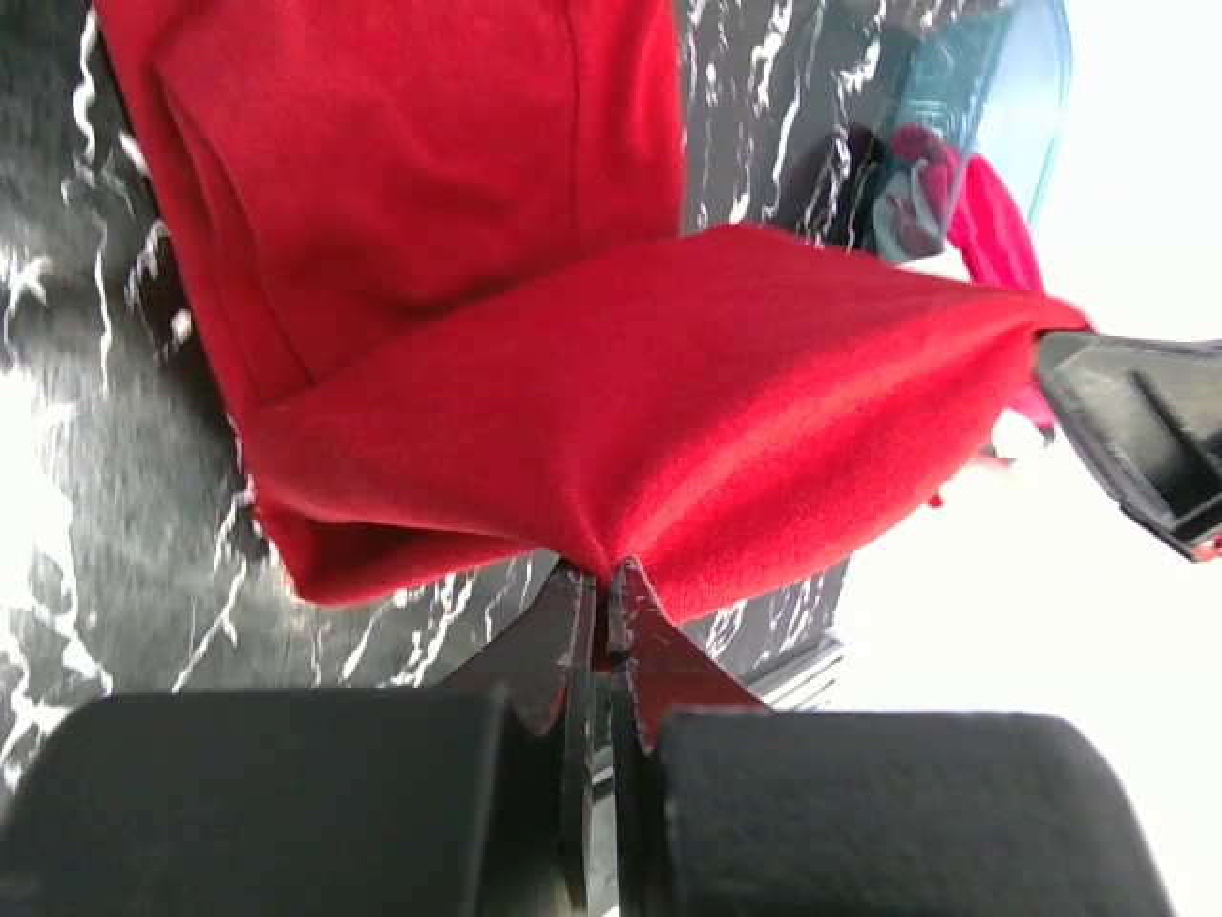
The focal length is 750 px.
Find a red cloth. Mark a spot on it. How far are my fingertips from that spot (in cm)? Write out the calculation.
Where the fingertips would meet: pixel (604, 562), depth ≈ 14.9 cm
Red cloth: pixel (375, 310), depth ≈ 26.5 cm
Forward = object depth − fingertip depth = 26.5 − 14.9 = 11.6 cm
Right of the fingertips ≈ -8.3 cm
Down from the fingertips ≈ -7.5 cm
Straight-line distance = √(forward² + right² + down²) = √(11.6² + (-8.3)² + (-7.5)²) = 16.1 cm
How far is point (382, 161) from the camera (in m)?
0.252
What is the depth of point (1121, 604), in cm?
70.8
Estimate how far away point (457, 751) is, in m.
0.032
